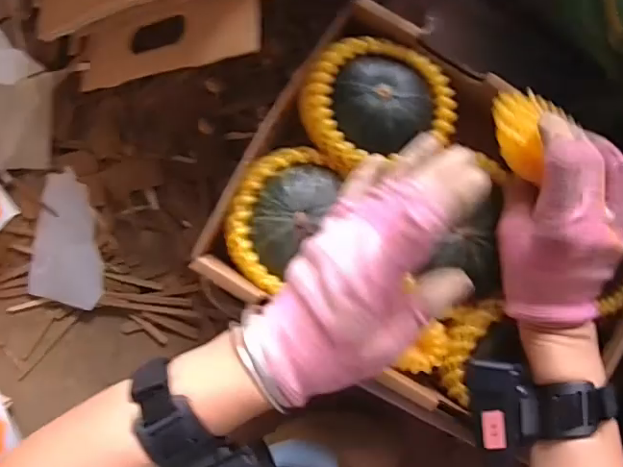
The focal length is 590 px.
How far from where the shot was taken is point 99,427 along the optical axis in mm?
290

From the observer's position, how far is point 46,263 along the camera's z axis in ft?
1.710

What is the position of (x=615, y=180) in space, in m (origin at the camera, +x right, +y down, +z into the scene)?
(0.181, -0.035, 0.317)

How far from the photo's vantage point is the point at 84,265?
523 millimetres

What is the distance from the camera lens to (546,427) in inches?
13.14

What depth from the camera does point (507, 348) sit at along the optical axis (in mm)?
389

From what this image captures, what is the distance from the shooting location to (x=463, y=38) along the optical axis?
0.477m

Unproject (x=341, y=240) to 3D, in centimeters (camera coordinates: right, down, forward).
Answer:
(1.6, 0.4, 31.5)

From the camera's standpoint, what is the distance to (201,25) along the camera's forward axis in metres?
0.396

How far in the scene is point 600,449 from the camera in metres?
0.315

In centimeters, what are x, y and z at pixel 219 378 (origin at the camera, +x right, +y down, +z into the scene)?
(-4.9, 7.7, 30.7)

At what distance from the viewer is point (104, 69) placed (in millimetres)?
475
